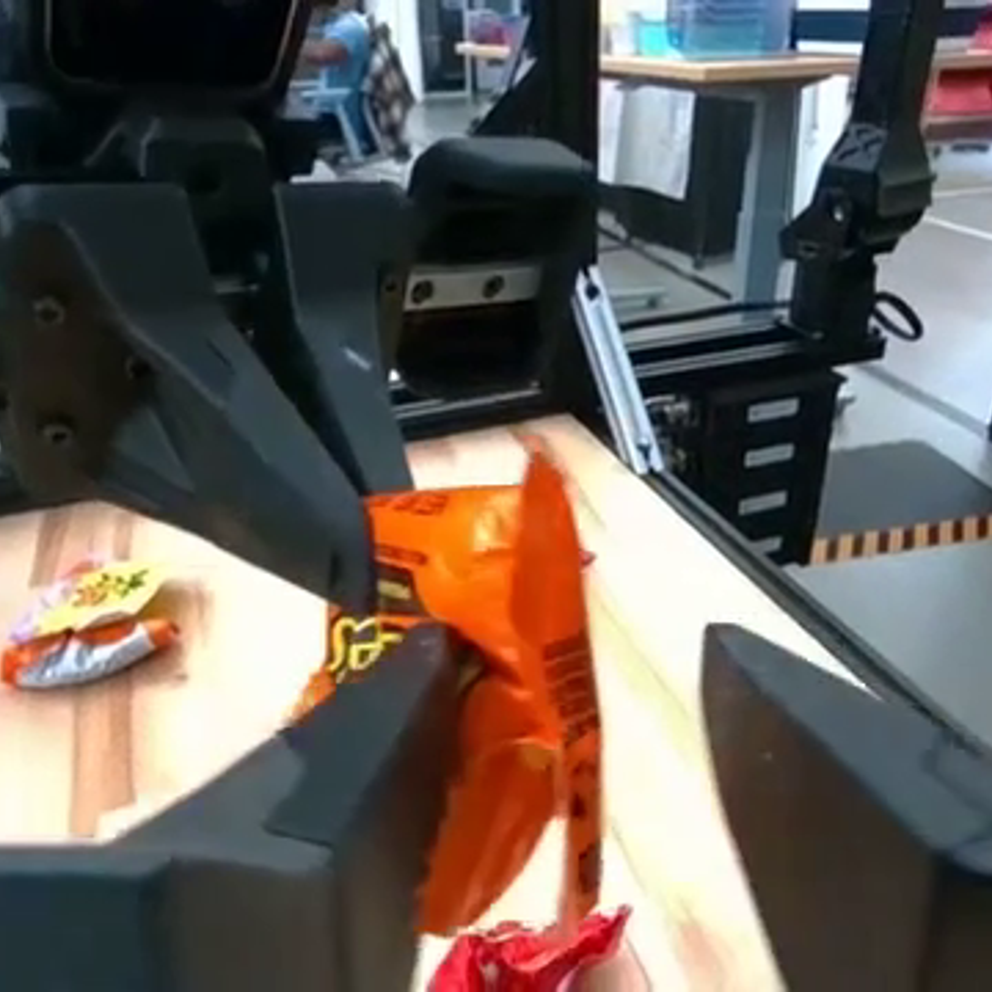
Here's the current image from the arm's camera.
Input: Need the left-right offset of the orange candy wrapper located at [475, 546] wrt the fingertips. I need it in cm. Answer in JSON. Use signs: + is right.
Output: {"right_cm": -1.3}
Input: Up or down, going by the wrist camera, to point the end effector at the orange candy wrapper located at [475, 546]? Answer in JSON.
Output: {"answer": "up"}
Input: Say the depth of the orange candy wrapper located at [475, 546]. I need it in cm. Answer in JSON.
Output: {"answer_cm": 11.3}
